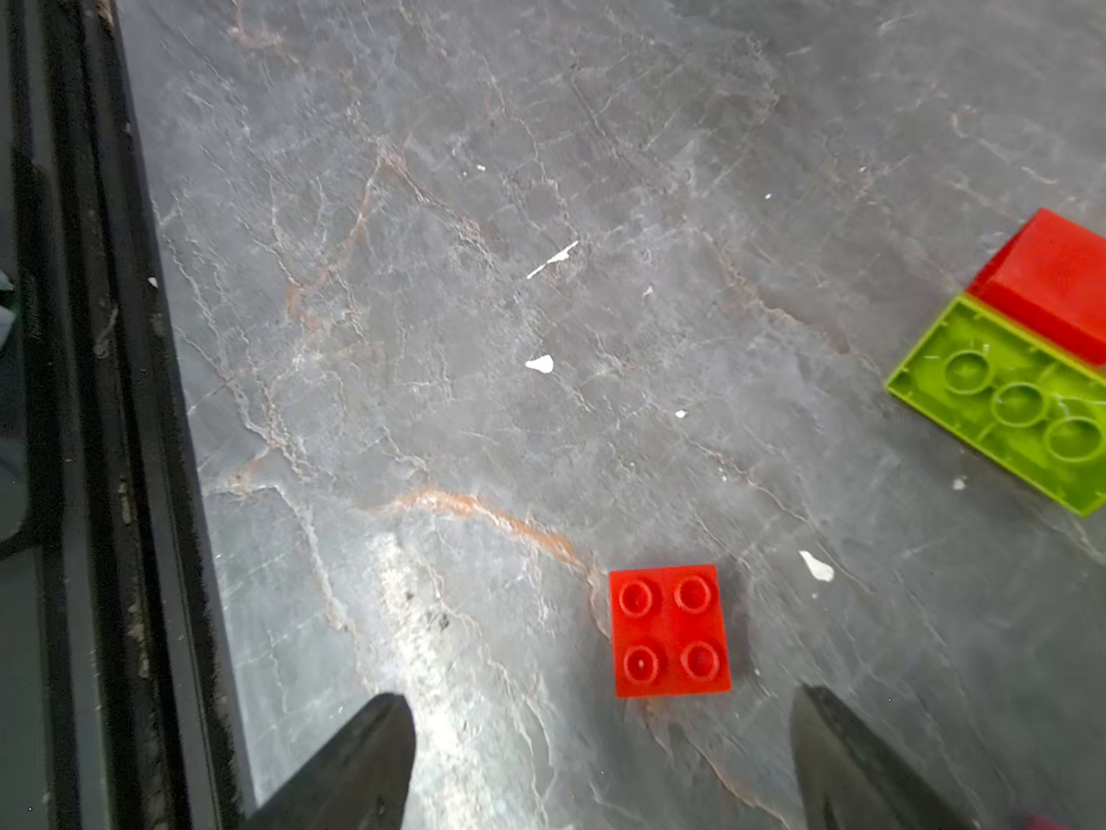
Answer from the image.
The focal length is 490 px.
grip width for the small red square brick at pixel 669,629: 3.2 centimetres
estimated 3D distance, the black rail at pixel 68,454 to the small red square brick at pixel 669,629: 23.9 centimetres
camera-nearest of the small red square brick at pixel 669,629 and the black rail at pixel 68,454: the small red square brick
